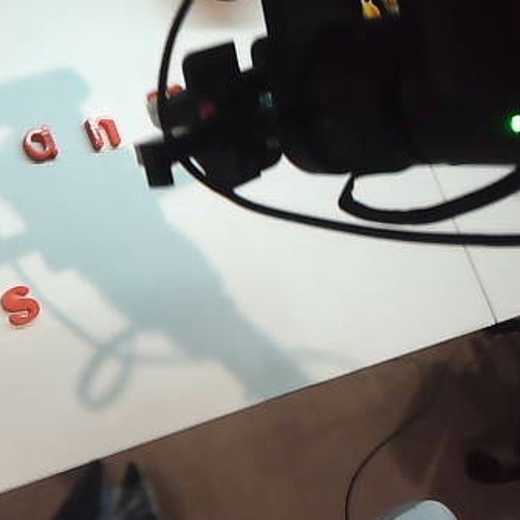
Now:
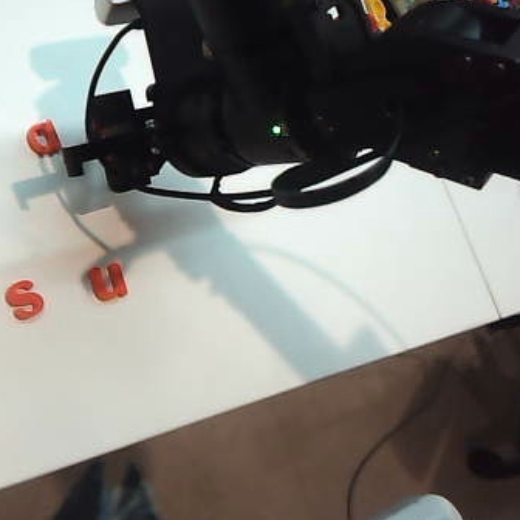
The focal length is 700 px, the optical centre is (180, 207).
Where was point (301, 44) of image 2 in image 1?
moved
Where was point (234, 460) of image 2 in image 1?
[232, 464]
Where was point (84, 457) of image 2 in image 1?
[79, 462]
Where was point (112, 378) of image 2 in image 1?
[107, 383]
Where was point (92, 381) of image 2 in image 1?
[87, 386]
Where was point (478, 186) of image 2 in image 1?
moved
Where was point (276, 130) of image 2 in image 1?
moved
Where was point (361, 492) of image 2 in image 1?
[359, 497]
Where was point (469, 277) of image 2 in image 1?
[464, 282]
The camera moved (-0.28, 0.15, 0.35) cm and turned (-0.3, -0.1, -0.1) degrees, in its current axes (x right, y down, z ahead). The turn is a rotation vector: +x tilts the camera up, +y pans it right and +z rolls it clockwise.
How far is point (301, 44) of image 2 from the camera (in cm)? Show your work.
Match in image 1: it moved, so can't triangulate
Estimated depth ≈ 31.1 cm
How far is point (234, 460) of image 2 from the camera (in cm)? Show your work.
Match in image 1: (232, 464)
Lens distortion: small
Without the rotation = (232, 464) rotated by (0.3, 0.1, 0.1) degrees = (233, 460)
Disparity in x = 233 − 234 = -1 px, too small to triangulate
Estimated depth ≈ 133.1 cm
